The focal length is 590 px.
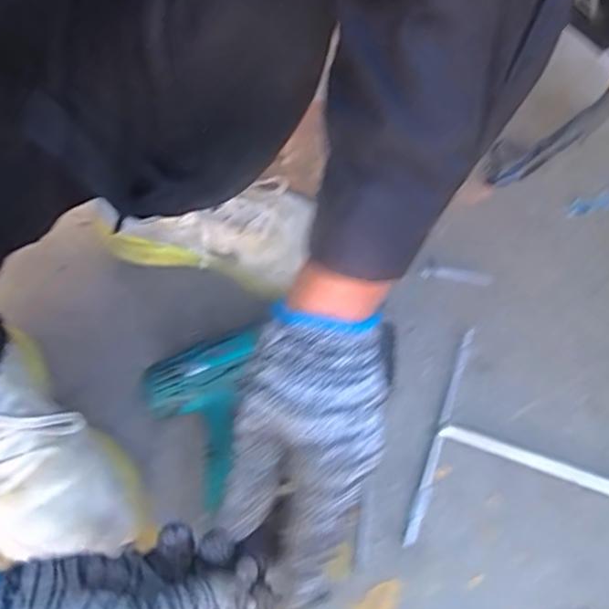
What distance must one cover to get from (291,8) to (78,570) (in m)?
0.34

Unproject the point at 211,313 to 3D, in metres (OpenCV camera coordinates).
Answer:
(-0.099, 0.008, 0.649)

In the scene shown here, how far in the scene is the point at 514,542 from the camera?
1.533 feet

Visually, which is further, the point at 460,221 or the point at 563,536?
the point at 460,221

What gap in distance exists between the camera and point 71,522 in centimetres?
47.0

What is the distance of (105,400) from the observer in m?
0.60

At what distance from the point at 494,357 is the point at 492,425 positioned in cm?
6.5

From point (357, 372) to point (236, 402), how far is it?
0.22 m

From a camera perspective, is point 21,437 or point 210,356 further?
point 210,356

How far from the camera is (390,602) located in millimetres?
459

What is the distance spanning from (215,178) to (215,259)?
119 millimetres

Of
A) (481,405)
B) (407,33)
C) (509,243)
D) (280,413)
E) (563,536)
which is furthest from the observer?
(509,243)

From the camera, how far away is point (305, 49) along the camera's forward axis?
1.276 ft

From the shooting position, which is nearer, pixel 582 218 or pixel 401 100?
pixel 401 100

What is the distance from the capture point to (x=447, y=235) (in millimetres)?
616

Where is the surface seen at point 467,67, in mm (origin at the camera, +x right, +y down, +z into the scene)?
(74, -108, 256)

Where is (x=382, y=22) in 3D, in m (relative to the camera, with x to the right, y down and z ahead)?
(0.035, -0.128, 0.255)

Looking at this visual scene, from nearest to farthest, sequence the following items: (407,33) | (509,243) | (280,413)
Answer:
(407,33)
(280,413)
(509,243)

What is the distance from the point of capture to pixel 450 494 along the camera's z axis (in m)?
0.49

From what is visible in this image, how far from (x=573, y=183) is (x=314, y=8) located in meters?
0.39

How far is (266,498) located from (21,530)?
245 millimetres

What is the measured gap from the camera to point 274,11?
34.3 centimetres

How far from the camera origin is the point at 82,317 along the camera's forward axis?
0.63 metres
